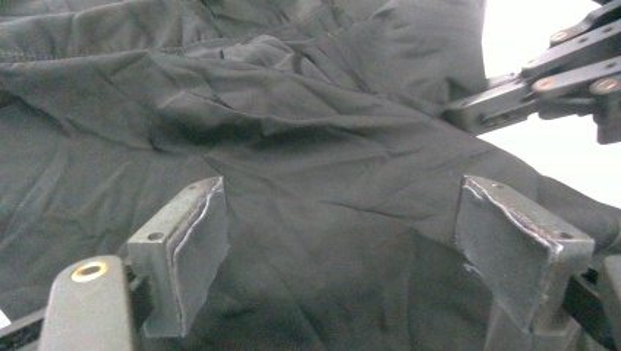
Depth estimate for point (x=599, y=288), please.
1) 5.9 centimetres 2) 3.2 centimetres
1) 5.9 centimetres
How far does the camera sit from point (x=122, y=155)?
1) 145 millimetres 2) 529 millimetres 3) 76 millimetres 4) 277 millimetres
1) 145 millimetres
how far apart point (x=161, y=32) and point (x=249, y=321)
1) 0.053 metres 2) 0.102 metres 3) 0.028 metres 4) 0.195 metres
4) 0.195 metres
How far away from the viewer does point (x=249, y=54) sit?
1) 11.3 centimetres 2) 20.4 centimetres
2) 20.4 centimetres
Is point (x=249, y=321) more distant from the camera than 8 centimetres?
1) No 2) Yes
2) Yes
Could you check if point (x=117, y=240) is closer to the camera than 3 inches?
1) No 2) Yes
1) No
